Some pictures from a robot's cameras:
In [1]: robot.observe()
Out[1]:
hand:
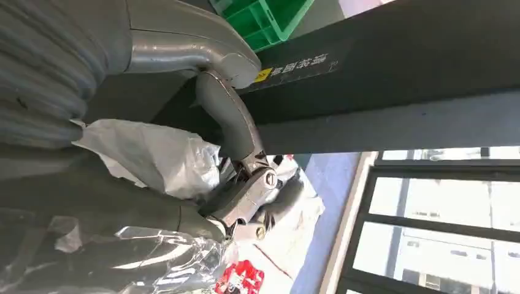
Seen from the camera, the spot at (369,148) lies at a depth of 7in.
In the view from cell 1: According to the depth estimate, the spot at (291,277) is 23in from the camera.
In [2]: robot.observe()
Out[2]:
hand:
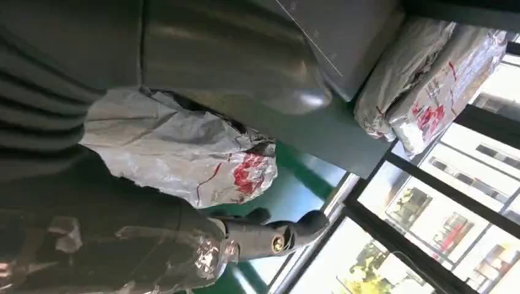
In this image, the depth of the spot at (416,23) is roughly 16in.
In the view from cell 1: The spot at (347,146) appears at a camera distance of 7in.
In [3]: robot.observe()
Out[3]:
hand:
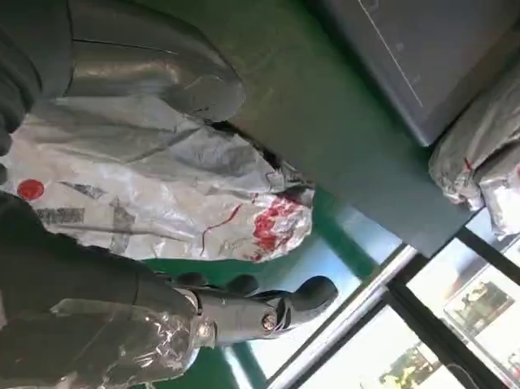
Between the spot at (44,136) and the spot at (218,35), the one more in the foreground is the spot at (44,136).
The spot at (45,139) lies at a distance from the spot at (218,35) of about 6in.
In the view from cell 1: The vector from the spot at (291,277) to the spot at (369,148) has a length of 20in.
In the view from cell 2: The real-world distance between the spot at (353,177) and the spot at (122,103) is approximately 28in.
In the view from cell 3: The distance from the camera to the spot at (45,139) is 9in.
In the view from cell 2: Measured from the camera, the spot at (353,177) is 32in away.
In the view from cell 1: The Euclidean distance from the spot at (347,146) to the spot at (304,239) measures 20in.
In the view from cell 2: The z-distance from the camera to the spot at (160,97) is 10in.
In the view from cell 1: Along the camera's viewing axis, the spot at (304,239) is 25in out.
